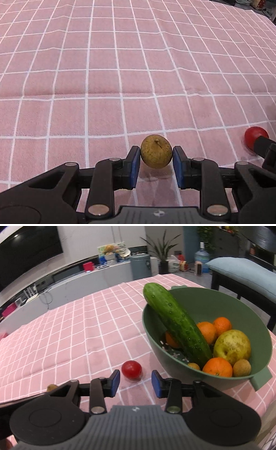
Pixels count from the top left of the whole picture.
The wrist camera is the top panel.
delta depth the counter at x=104, y=58 vs the small brown fruit at x=156, y=151 in inches? -> 4
Which lies at the greater depth: point x=93, y=219 or point x=27, y=125? -> point x=27, y=125
Is the distance from the camera to point x=98, y=214 greater than the distance to point x=76, y=25? Yes or no? -> No.
I'm trying to figure out if point x=111, y=3 or point x=77, y=98 is closer to the camera. Which? -> point x=77, y=98
How far back from the lens is point x=1, y=60 in inches? -> 9
